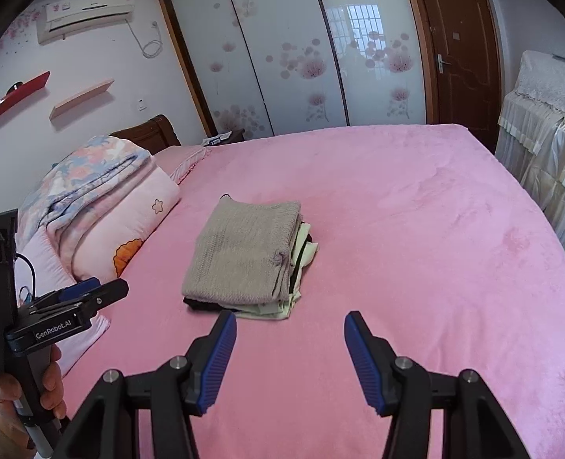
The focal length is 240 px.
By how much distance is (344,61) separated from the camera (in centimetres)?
150.4

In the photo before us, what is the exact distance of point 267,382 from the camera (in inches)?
13.94

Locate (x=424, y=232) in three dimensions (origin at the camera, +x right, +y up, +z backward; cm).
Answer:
(35.2, 0.0, -52.3)

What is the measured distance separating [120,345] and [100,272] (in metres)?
0.288

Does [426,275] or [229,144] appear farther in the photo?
[229,144]

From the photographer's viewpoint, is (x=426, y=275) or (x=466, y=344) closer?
(x=466, y=344)

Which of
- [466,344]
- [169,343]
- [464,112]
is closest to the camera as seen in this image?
[466,344]

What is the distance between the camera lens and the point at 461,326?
1.044 feet

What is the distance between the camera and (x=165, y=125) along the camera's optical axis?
1564 millimetres

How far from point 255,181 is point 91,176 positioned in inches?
26.54

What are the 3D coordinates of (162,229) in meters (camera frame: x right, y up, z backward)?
(-0.492, 0.008, -0.896)

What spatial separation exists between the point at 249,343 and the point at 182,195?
2.937ft

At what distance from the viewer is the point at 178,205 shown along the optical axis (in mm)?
1036

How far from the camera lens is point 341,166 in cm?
90.3

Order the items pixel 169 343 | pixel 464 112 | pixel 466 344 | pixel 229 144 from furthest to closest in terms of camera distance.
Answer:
pixel 464 112 > pixel 229 144 > pixel 169 343 > pixel 466 344

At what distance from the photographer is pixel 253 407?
0.321 metres

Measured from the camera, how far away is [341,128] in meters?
1.294

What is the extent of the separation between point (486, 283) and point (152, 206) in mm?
1117

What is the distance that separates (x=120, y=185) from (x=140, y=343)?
0.593 meters

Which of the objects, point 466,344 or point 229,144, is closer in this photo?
point 466,344

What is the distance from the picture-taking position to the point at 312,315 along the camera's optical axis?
0.442m

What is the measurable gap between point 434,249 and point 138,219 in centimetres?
97.7

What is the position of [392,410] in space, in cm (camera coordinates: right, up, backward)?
(4.0, -6.4, -6.1)
